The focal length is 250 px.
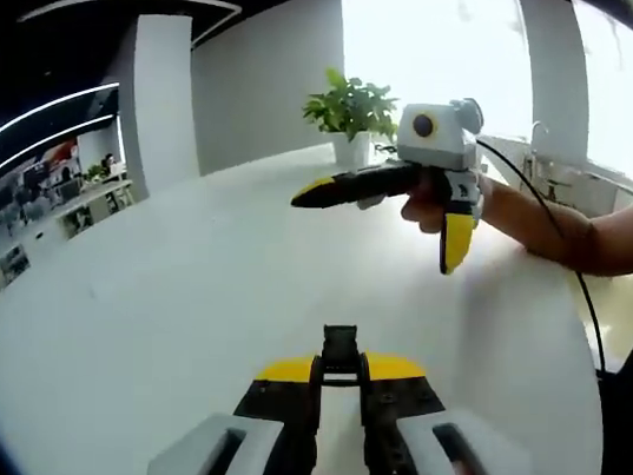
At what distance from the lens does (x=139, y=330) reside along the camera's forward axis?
0.719 feet

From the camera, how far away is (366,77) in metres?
2.014

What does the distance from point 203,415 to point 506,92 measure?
2.515 metres

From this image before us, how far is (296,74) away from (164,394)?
278.4 cm

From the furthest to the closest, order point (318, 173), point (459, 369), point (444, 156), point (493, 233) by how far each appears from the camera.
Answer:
point (318, 173)
point (493, 233)
point (444, 156)
point (459, 369)

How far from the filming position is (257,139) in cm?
280.0

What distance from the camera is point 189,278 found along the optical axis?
0.310 metres

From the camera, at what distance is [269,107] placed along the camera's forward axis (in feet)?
8.335

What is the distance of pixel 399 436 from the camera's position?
0.158ft

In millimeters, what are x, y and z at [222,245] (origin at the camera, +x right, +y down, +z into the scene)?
(-155, 13, 390)

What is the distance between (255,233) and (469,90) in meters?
2.231

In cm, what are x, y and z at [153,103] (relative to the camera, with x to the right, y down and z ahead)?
(-146.7, -118.1, 162.9)

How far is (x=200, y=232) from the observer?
0.445 metres

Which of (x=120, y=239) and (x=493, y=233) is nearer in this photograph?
(x=493, y=233)

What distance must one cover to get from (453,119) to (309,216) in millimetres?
319

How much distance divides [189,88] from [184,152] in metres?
0.641

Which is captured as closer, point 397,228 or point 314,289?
point 314,289

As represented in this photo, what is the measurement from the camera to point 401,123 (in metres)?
0.235

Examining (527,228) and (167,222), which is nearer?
(527,228)

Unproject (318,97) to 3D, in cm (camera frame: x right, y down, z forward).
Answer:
(0.2, -49.7, 78.7)

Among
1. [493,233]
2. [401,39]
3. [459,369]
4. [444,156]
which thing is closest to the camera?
[459,369]

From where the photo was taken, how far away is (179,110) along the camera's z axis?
1.879 meters
